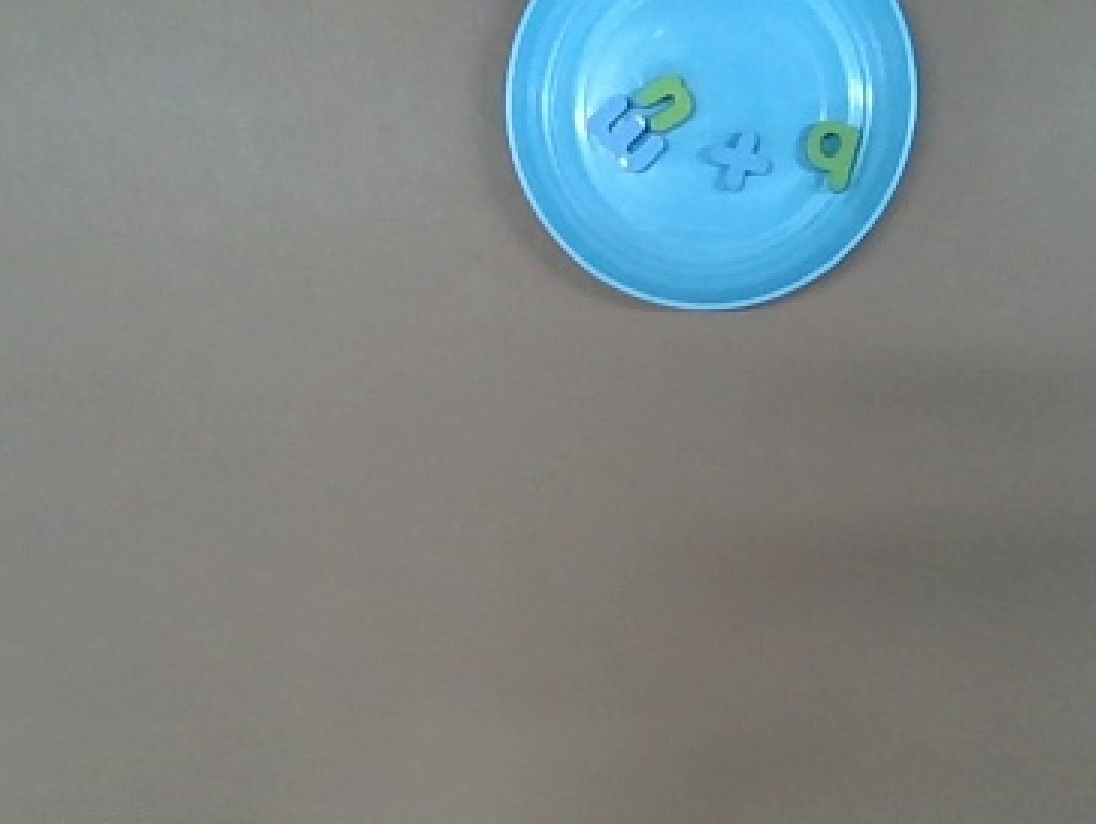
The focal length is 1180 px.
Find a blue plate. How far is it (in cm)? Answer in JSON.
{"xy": [709, 98], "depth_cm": 58.6}
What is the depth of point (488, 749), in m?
0.665
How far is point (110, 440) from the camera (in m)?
0.636
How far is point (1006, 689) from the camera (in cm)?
64.8
